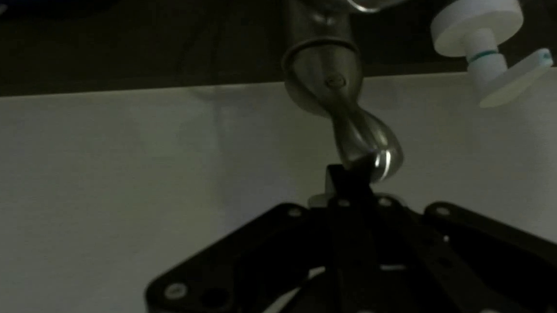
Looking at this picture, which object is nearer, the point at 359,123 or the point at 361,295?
the point at 361,295

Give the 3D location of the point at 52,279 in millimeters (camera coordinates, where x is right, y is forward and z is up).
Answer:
(-198, 314, -108)

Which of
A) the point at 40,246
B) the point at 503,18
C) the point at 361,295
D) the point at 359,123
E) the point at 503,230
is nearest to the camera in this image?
the point at 361,295

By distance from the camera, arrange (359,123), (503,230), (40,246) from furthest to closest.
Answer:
(40,246) > (359,123) > (503,230)

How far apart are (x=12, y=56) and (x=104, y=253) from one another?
193mm

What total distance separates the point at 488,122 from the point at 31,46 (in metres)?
0.43

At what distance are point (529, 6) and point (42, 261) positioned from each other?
497 mm

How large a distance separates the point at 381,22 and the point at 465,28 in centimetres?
8.9

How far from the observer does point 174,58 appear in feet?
1.06

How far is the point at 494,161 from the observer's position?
0.34m

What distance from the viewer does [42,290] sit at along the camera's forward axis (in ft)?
1.02

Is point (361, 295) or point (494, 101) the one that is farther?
point (494, 101)

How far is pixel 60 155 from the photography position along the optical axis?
0.32 metres

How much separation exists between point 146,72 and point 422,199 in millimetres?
281

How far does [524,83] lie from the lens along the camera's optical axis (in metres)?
0.22

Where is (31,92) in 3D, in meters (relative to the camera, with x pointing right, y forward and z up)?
(-0.223, 0.322, 0.058)

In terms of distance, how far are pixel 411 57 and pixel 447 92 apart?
0.06 metres

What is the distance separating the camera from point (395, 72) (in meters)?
0.33

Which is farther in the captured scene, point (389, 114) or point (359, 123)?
point (389, 114)

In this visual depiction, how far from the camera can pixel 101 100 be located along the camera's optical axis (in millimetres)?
326

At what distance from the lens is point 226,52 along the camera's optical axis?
1.062 ft

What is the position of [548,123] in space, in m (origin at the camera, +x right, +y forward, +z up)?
(0.263, 0.343, 0.033)

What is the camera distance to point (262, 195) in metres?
0.33
